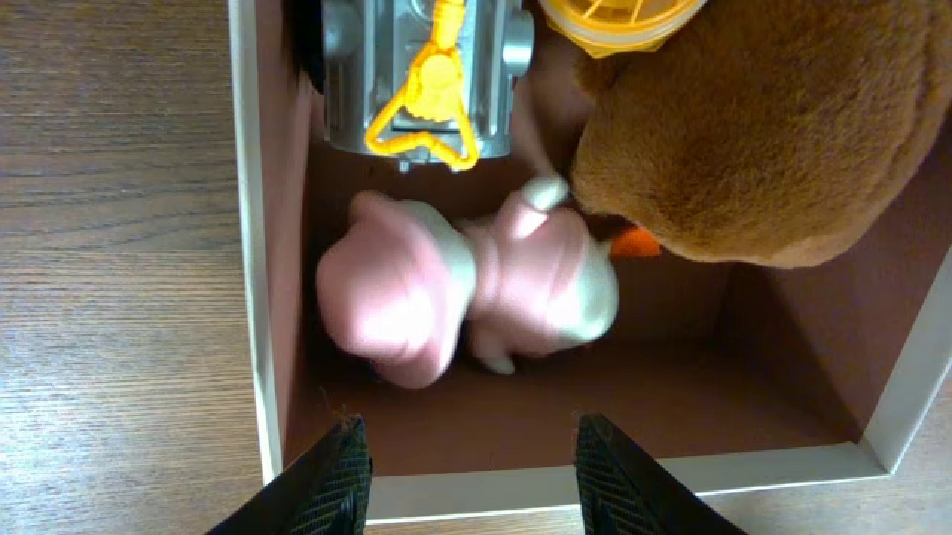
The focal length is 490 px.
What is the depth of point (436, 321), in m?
0.145
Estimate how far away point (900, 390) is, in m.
0.152
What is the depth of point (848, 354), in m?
0.167
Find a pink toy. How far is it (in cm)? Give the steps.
Pixel: (521, 275)
Opposite edges: (319, 295), (613, 271)
Apparent size = √((613 - 319)² + (295 - 271)²) = 295 px
True size ≈ 9.7 cm
Depth = focal length · true size / apparent size = 490 · 9.7 / 295 = 16.1 cm
